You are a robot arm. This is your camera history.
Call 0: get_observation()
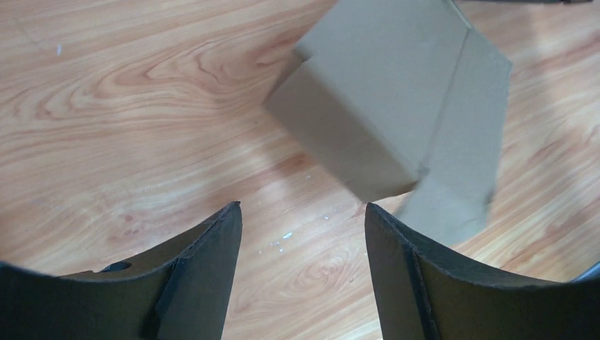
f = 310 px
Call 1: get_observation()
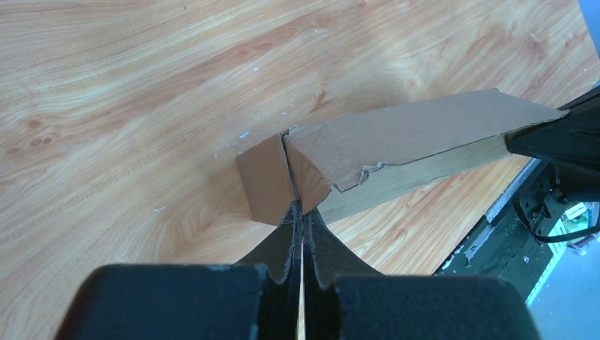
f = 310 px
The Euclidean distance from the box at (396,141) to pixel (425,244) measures 19.4 cm.
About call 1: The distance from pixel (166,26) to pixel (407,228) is 26.3 cm.
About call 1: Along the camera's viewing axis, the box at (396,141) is 14.6 cm out.
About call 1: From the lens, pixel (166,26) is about 21.2 cm away.
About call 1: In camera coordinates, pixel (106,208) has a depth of 19.0 cm.
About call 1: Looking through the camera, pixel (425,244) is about 30.3 cm away.
